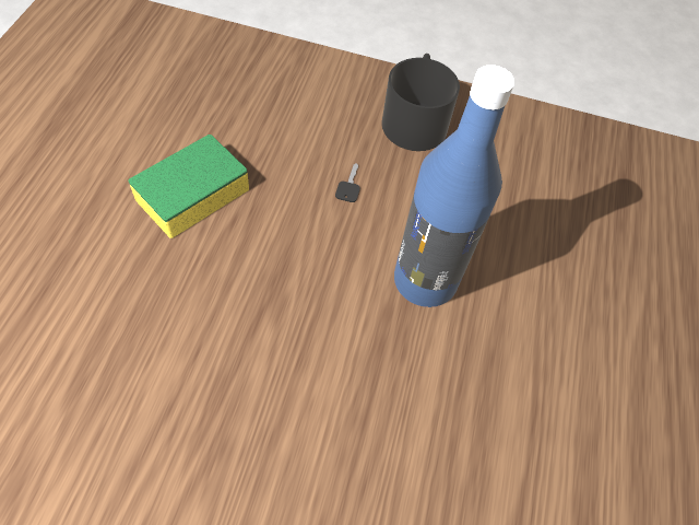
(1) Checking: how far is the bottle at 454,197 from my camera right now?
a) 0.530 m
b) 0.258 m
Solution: a
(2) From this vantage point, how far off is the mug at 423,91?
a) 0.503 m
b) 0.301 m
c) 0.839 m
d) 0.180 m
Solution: c
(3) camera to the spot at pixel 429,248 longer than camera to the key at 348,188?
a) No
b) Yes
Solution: a
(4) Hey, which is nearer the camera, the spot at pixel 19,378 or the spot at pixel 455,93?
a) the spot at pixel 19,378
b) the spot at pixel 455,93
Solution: a
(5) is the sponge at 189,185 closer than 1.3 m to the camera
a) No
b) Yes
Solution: b
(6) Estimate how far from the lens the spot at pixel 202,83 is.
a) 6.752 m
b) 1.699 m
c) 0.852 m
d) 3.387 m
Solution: c
